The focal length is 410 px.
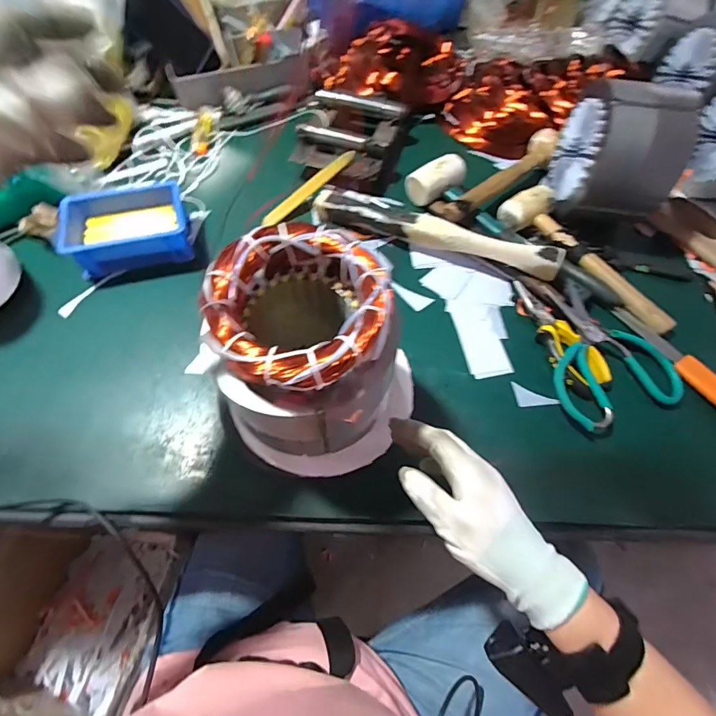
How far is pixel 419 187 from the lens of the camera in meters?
0.584

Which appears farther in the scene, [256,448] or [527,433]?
[527,433]

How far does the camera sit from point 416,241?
54.2 centimetres

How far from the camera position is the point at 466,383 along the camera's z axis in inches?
18.09

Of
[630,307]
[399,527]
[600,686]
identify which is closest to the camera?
[600,686]

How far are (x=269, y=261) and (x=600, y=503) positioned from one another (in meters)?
0.439

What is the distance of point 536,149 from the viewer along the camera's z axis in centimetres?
63.7

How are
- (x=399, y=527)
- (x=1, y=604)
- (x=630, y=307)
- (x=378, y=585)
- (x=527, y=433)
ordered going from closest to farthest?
(x=399, y=527), (x=527, y=433), (x=630, y=307), (x=1, y=604), (x=378, y=585)

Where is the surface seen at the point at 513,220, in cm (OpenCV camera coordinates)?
(20.7, -18.1, 55.9)

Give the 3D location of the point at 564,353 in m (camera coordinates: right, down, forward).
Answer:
(0.230, -0.004, 0.463)

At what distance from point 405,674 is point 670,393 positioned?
0.448 m

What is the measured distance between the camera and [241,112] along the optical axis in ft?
2.274

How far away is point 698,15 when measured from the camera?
0.684 metres

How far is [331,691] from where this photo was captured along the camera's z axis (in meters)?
0.326

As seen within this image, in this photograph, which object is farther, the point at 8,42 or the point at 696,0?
the point at 696,0

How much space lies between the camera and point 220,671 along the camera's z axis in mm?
329

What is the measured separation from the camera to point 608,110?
1.617ft

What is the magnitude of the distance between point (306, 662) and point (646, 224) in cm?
70.0

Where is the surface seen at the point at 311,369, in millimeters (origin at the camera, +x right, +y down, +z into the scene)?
(-30, 8, 262)

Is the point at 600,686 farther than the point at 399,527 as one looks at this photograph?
No

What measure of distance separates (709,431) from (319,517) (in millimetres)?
428

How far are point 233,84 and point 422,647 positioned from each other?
0.870m

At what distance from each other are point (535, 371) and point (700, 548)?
1.112 metres
